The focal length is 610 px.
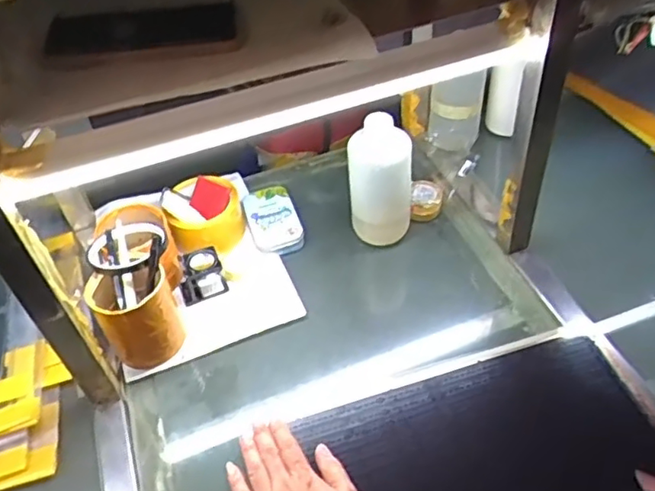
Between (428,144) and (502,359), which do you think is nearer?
(502,359)

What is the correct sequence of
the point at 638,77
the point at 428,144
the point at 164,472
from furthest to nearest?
the point at 638,77, the point at 428,144, the point at 164,472

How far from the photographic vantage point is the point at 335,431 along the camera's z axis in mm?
618

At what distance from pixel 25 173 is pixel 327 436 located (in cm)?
37.1

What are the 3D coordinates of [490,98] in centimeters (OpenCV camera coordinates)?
(23.7, -21.3, 88.8)

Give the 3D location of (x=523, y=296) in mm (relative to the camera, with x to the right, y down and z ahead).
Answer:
(230, 59, 716)

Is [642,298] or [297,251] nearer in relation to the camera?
[297,251]

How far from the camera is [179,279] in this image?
2.525 feet

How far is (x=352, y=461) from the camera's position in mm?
617

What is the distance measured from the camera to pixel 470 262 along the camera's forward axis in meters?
0.780

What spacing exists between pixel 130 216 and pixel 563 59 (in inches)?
20.07

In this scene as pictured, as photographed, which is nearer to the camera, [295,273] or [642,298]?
[295,273]

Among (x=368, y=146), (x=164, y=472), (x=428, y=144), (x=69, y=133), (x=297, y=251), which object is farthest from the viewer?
(x=428, y=144)

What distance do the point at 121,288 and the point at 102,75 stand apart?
0.832 ft

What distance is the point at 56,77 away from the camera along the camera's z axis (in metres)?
0.491

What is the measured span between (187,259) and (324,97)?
28.5cm

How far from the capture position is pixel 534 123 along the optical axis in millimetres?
650

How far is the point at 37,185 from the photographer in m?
0.503

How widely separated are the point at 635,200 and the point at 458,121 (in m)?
0.309

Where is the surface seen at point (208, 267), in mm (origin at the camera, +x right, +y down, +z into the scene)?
(-142, 27, 729)

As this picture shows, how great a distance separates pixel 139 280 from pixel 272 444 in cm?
24.0

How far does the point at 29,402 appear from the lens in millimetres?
649

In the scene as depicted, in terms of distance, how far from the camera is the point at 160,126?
0.516m
